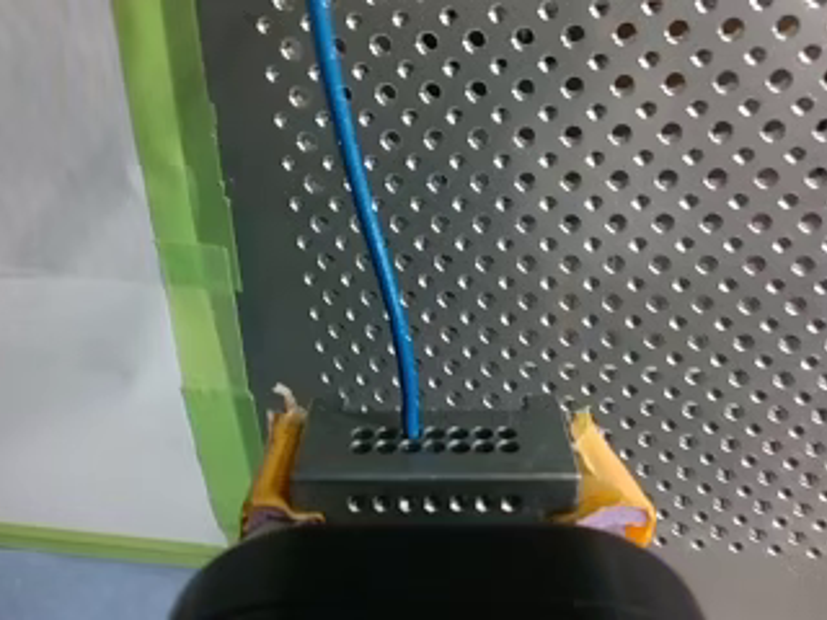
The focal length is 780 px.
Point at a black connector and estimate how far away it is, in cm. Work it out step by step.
Position in the image: (435, 481)
Opposite edges: (295, 459), (572, 459)
Size in pixels = 572 - 295 = 277 px
Real size ~ 4.0 cm
Distance = focal length * real size / size in pixels = 780 * 4.0 / 277 = 11.3 cm
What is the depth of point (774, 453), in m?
0.396
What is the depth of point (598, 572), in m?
0.079
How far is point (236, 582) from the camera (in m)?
0.081
